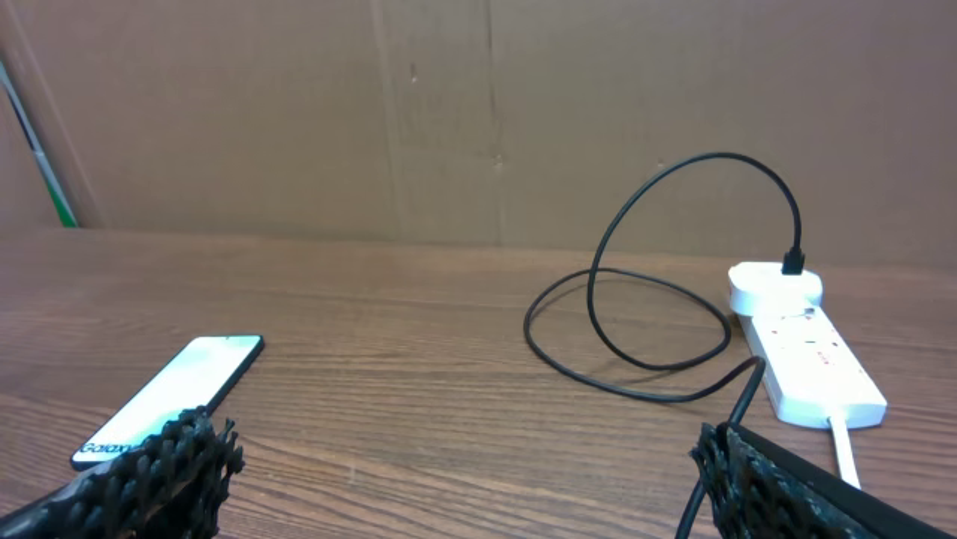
Input: Does the phone lie left or right of the jaws?
Output: Left.
Input: How far forward must the end effector still travel before its fingertips draw level with the phone (mm)? A rough figure will do.
Output: 279 mm.
